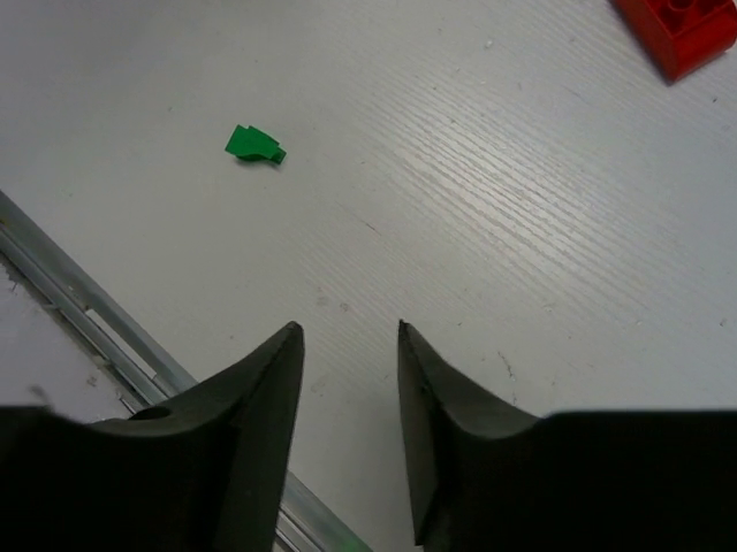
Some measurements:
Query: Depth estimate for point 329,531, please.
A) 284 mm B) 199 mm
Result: A) 284 mm
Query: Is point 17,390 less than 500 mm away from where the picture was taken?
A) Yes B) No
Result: A) Yes
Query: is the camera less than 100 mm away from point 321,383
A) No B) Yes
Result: A) No
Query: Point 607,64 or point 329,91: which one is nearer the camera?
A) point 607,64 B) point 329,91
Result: A) point 607,64
